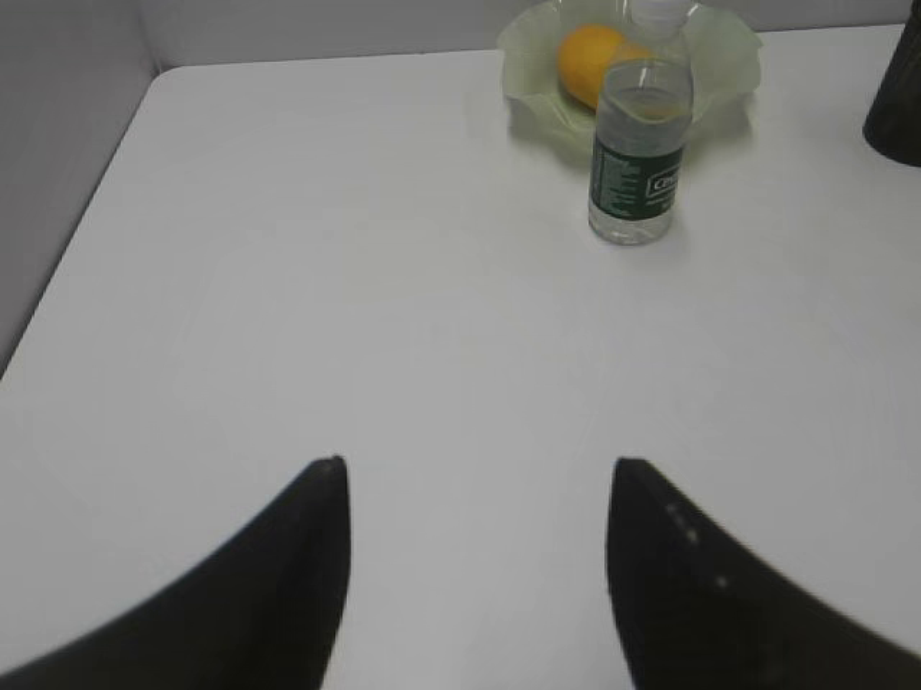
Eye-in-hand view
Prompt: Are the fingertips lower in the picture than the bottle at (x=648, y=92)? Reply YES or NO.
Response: YES.

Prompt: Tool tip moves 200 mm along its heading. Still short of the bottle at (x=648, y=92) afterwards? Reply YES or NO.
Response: YES

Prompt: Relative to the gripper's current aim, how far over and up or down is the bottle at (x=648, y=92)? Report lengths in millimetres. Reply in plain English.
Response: To aim the arm at the bottle at (x=648, y=92), jog it 107 mm to the right and 48 mm up.

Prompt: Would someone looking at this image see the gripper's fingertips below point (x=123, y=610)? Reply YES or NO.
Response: NO.

